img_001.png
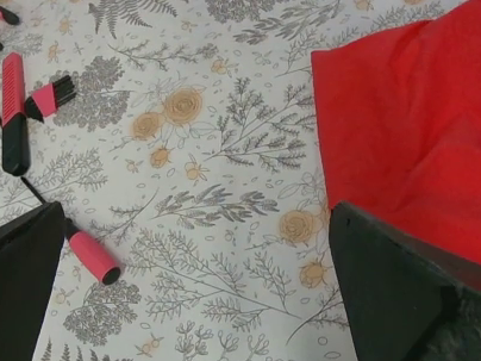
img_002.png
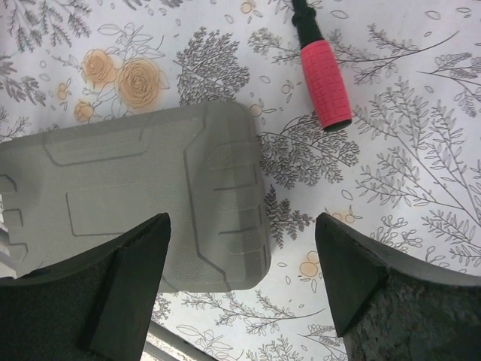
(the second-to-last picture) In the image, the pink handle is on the left.
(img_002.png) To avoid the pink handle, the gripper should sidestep left.
